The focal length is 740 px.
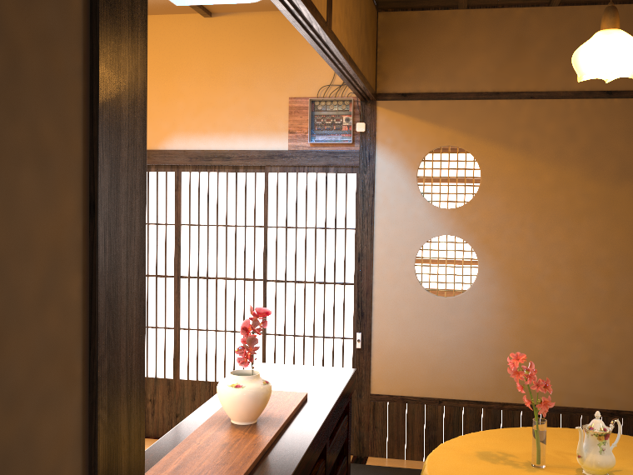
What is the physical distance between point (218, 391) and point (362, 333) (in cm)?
267

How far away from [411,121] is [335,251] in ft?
3.35

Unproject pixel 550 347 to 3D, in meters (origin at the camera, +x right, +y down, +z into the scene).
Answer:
(1.54, 0.72, 4.86)

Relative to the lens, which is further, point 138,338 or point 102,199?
point 138,338

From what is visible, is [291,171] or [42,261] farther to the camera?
[291,171]

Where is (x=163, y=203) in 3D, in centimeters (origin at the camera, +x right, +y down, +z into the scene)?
(-157, -35, 758)

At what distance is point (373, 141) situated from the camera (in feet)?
16.4

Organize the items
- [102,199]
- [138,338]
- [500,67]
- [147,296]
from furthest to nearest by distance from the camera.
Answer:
1. [147,296]
2. [500,67]
3. [138,338]
4. [102,199]

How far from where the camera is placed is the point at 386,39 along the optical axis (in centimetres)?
496

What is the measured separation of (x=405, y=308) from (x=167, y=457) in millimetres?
3037

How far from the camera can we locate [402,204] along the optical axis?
4.99 metres

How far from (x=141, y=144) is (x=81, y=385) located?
42 cm

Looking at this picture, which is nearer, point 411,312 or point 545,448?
point 545,448

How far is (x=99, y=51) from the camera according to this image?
3.68 feet

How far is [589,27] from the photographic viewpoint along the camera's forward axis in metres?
4.73

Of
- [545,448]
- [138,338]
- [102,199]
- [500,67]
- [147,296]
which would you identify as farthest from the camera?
[147,296]

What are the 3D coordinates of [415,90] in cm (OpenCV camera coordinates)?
(66, -98, 494)

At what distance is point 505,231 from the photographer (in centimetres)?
487

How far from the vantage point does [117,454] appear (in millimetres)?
1220

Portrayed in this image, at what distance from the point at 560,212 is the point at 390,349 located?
1441 mm

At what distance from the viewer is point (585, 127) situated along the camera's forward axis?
4.76 m

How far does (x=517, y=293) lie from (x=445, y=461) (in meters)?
2.08

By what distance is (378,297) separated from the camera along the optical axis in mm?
5047
